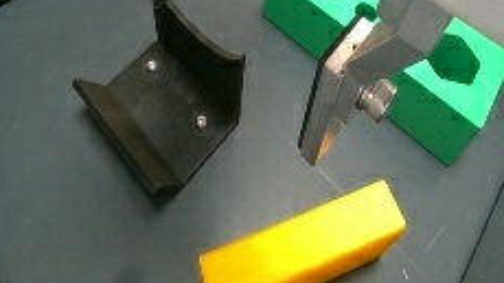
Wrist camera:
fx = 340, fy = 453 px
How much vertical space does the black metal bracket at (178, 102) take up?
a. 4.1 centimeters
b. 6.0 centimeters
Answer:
b
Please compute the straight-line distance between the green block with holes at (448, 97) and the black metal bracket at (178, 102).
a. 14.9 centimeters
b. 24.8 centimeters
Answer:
b
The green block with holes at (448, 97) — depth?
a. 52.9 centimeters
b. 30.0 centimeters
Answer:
b
